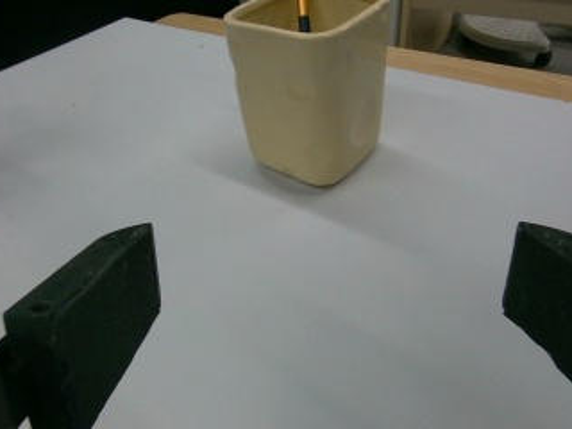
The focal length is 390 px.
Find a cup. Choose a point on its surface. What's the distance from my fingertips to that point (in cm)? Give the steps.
Where the fingertips would meet: pixel (326, 236), depth ~ 11.2 cm
Cup: pixel (311, 75), depth ~ 20.9 cm
Ahead = object depth - fingertip depth = 20.9 - 11.2 = 9.7 cm
Right of the fingertips ~ 0.0 cm
Down from the fingertips ~ -8.1 cm
Straight-line distance = sqrt(ahead**2 + right**2 + down**2) = sqrt(9.7**2 + 0.0**2 + (-8.1)**2) = 12.6 cm
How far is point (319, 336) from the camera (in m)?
0.196
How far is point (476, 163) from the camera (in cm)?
28.1
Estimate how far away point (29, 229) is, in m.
0.273
